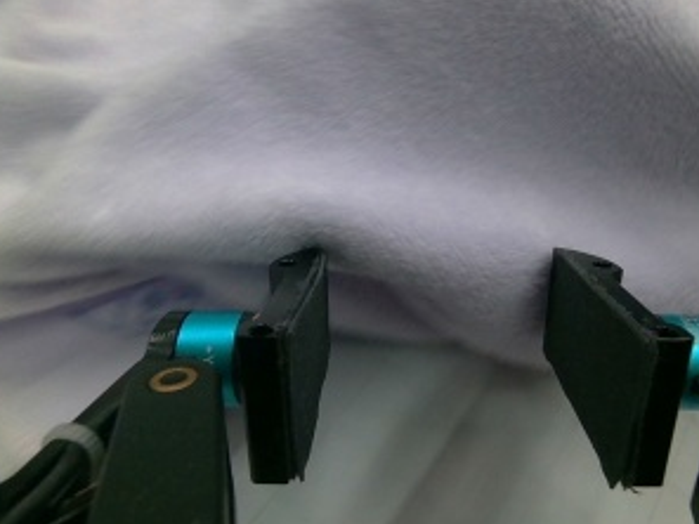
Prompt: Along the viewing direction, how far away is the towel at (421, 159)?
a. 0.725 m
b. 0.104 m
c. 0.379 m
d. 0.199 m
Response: b

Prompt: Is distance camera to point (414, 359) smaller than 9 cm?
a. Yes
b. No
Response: b

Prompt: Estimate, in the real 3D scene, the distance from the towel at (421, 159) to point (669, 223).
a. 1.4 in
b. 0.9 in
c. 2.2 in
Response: c

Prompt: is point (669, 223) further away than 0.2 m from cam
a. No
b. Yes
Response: a

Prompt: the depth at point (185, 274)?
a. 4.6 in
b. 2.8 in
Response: a

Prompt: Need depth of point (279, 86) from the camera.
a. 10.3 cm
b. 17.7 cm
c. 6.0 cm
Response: a

